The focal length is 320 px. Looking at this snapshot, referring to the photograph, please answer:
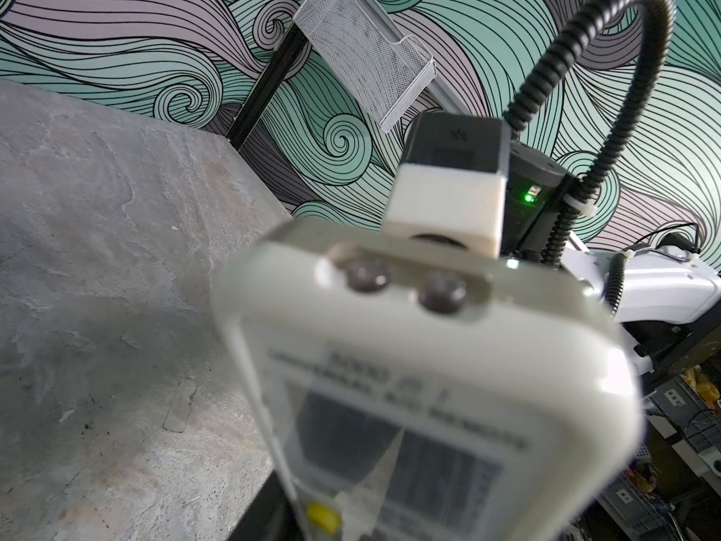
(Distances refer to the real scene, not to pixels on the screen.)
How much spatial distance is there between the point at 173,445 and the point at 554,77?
365 millimetres

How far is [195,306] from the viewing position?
0.41 meters

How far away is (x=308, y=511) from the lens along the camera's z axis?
0.217ft

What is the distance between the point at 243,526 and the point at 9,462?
27.1 cm

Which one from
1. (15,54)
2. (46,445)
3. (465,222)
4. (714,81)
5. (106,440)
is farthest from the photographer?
(714,81)

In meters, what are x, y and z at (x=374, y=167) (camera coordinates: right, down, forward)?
(0.037, -0.226, 0.759)

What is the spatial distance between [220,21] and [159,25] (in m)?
0.11

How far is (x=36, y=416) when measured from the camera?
0.828ft

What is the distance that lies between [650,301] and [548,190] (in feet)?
0.66

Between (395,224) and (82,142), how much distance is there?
0.57 meters

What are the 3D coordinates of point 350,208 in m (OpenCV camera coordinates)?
(-0.020, -0.141, 0.797)

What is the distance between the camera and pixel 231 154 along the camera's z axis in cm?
76.4

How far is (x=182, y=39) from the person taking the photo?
61.1 cm

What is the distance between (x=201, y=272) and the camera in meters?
0.46

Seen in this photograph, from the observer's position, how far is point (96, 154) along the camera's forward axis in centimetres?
47.5

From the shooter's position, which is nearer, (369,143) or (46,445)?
(46,445)

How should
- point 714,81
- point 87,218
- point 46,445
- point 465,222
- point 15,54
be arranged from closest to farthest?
point 465,222, point 46,445, point 87,218, point 15,54, point 714,81

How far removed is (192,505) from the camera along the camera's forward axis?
0.27 meters

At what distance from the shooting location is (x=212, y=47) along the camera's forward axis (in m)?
0.66

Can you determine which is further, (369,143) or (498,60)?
(369,143)

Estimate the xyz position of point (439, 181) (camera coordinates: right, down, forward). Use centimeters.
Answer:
(2.2, -2.2, 8.5)

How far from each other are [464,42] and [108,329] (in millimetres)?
741
